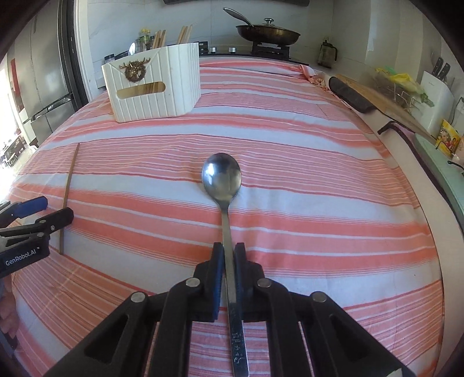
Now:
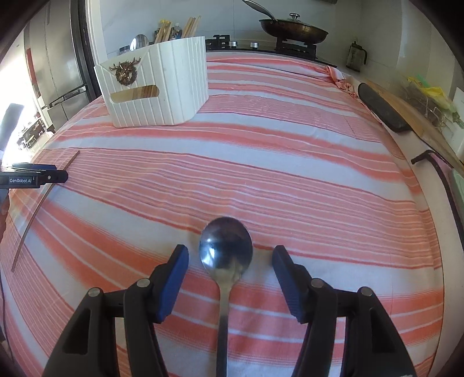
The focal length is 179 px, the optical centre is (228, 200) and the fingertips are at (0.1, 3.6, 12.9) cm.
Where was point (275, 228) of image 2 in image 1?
[276, 176]
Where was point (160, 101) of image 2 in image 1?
[165, 96]
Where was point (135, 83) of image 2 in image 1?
[143, 80]
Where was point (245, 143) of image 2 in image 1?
[241, 125]
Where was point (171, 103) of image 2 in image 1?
[175, 97]
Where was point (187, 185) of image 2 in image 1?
[201, 154]
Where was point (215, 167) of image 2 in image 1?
[221, 141]
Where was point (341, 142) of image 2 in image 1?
[317, 122]
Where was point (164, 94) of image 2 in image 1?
[169, 90]
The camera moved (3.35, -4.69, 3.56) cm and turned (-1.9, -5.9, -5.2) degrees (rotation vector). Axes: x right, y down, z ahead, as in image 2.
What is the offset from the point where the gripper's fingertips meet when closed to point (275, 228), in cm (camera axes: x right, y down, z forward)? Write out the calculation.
Match in image 1: (276, 176)
Lens distortion: small
With the camera's turn undone = (276, 176) rotated by (1.9, 5.9, 5.2) degrees = (299, 174)
Shift in y = 174 - 228 = -54 px
Pixels from centre = 174 - 200 = -26 px
Depth = (focal length · move down - pixels from centre · move ahead) / shift = (179 · (-4.69) - (-26) · 3.56) / (-54) = (-839.51 - (-92.56)) / (-54) = -746.95 / (-54) = 13.8 cm
Right of the camera = (x - centre x) · depth / focal length = (275 - 228) · 13.8 / 179 = 3.6 cm
Down from the camera = (y - centre y) · depth / focal length = (228 - 200) · 13.8 / 179 = 2.2 cm
Offset = (right, down, depth) - fingertips = (3.6, 2.2, 13.8) - (0.1, 3.6, 12.9) = (3.5, -1.4, 0.9) cm
If I closed now, would that point be between the fingertips? maybe
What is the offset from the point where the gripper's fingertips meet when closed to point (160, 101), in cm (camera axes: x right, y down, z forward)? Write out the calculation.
Match in image 1: (165, 96)
Lens distortion: large, but it has little effect on this depth
With the camera's turn undone = (165, 96) rotated by (1.9, 5.9, 5.2) degrees = (194, 86)
Shift in x = 194 - 160 = 34 px
Pixels from centre = 194 - 228 = -34 px
Depth = (focal length · move right - pixels from centre · move ahead) / shift = (179 · 3.35 - (-34) · 3.56) / 34 = (599.65 - (-121.04)) / 34 = 720.69 / 34 = 21.2 cm
Right of the camera ≈ -9.7 cm
Down from the camera ≈ -14.0 cm
Offset = (right, down, depth) - fingertips = (-9.7, -14.0, 21.2) - (0.1, 3.6, 12.9) = (-9.8, -17.6, 8.3) cm
If I closed now, would that point be between the fingertips? no
